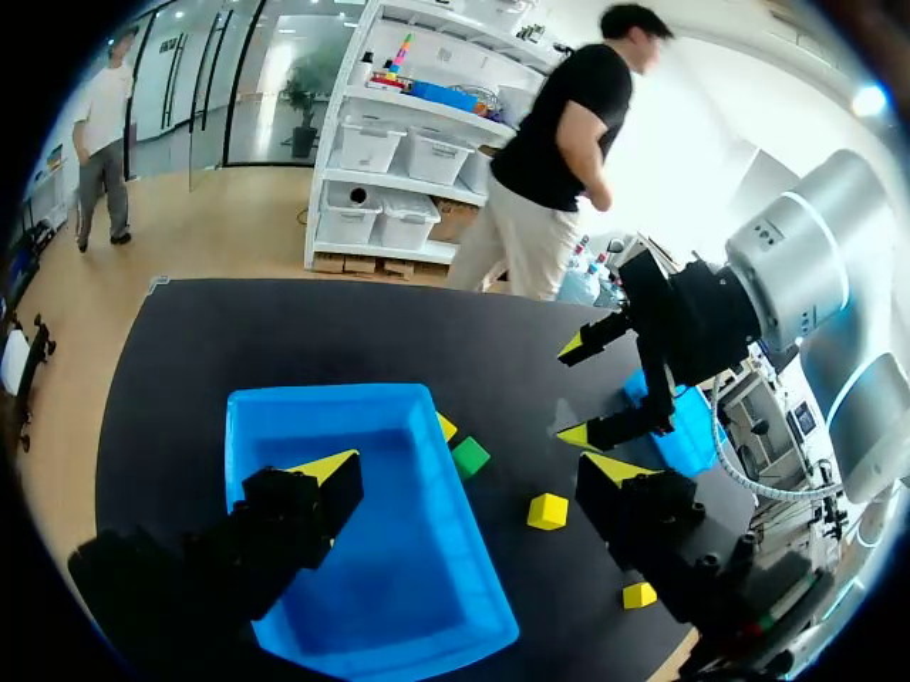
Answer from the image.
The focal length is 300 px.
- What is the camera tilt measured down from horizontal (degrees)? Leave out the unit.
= 43
